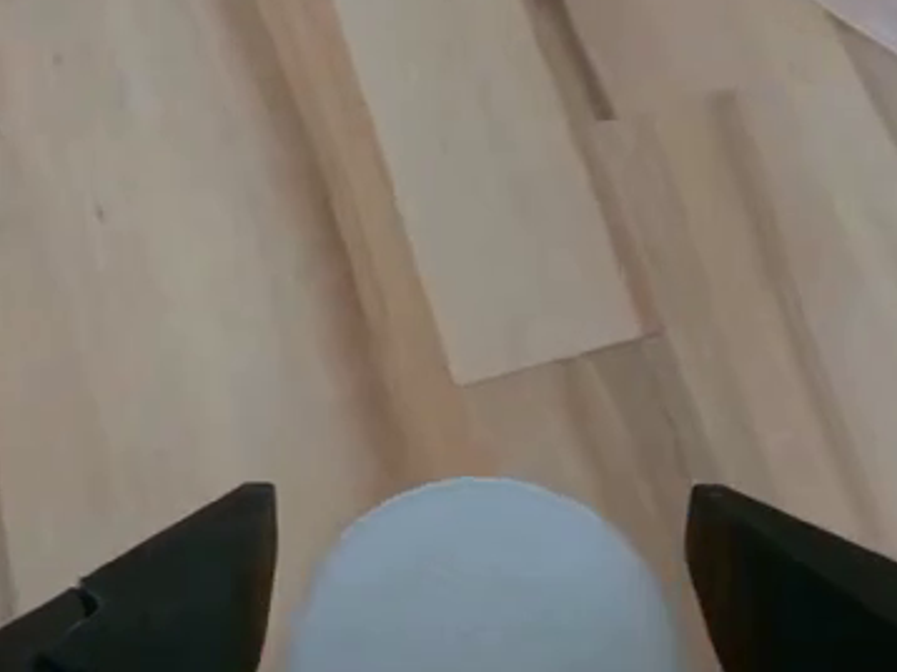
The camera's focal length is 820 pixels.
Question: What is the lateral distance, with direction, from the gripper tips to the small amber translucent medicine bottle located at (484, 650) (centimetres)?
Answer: left: 0.3

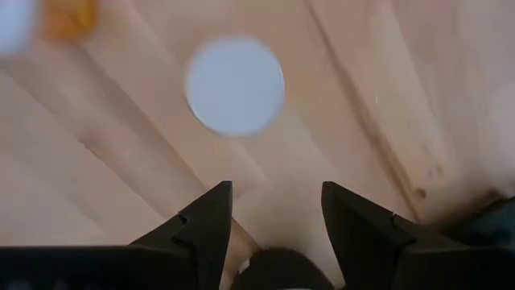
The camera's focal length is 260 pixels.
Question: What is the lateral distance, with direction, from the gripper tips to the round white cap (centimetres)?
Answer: left: 2.0

